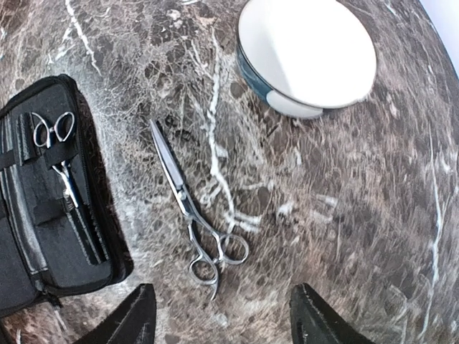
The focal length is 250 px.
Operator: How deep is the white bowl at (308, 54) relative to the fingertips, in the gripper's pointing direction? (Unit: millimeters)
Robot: 112 mm
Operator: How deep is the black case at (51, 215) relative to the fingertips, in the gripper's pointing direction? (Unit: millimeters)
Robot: 90 mm
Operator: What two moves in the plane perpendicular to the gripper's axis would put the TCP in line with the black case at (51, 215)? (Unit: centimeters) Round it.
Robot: Left 16 cm, then down 3 cm
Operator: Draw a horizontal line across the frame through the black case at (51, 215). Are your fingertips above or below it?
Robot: Below
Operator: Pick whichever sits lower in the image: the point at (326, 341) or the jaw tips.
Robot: The point at (326, 341)
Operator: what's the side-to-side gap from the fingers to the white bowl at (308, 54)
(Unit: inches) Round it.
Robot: Right 2 in
